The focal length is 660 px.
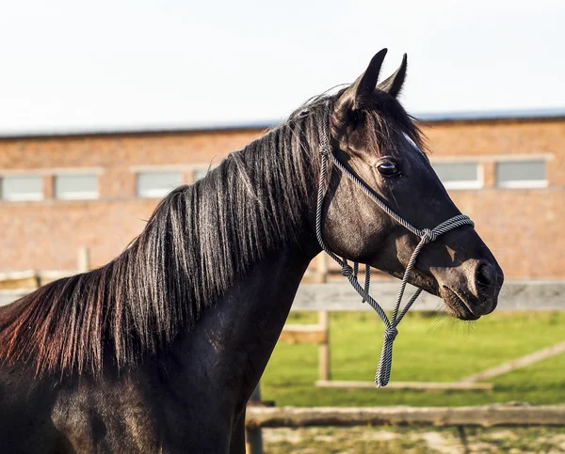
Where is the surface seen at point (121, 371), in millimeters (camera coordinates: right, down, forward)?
(-525, 474, 2164)

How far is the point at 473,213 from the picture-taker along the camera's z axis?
71.0 ft

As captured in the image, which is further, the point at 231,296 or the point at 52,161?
the point at 52,161

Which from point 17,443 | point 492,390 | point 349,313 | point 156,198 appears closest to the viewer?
point 17,443

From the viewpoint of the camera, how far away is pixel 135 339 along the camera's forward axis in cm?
223

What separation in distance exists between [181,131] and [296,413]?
62.9 feet

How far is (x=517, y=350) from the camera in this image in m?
12.4

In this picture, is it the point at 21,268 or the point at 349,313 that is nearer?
the point at 349,313

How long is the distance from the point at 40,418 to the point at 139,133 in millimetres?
21923

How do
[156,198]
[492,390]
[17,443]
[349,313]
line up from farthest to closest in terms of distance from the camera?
[156,198]
[349,313]
[492,390]
[17,443]

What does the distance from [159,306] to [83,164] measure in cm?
2251

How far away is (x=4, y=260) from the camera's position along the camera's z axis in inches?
934

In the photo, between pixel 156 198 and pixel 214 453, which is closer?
pixel 214 453

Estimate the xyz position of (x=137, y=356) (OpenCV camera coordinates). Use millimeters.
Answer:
(-482, 430, 2191)

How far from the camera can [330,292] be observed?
514 centimetres

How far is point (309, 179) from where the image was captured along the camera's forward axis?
2.37 m

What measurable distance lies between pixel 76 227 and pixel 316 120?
22.4m

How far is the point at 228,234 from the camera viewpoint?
2.33m

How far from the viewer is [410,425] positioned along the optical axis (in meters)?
4.90

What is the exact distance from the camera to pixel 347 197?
2.33m

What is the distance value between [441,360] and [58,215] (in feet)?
53.6

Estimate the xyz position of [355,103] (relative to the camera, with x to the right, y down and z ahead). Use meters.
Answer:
(0.26, -0.43, 2.33)

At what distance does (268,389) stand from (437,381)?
2.52 meters
